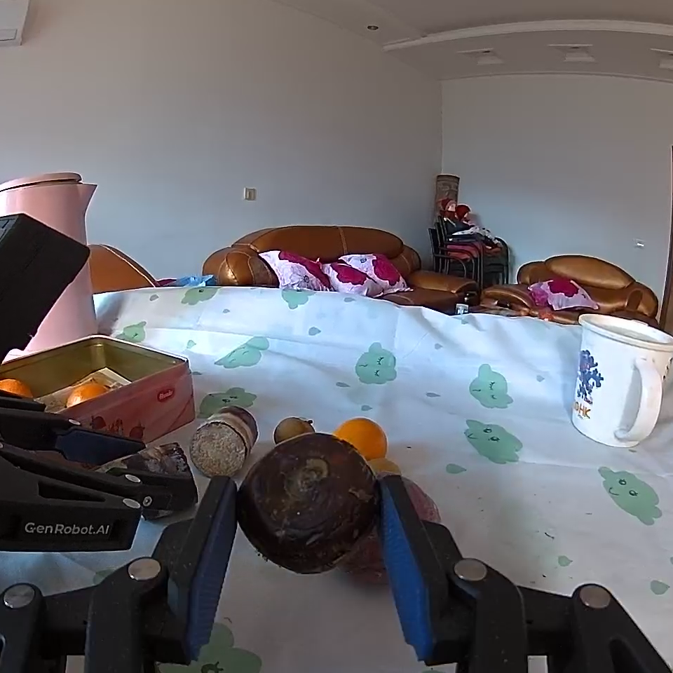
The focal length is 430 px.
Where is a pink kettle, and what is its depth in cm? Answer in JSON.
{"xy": [58, 201], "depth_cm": 41.5}
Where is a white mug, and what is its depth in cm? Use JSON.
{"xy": [627, 356], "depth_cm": 26.5}
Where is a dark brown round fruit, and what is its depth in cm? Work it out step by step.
Pixel: (307, 501)
Opposite edges: (258, 551), (357, 452)
Span in the image = sqrt((357 - 258)^2 + (551 - 452)^2) = 140 px
Actual span: about 3.7 cm
Depth = focal length * actual span / span in the image = 430 * 3.7 / 140 = 11.4 cm
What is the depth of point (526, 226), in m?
3.714
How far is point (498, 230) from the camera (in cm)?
394.9
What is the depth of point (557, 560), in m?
0.181
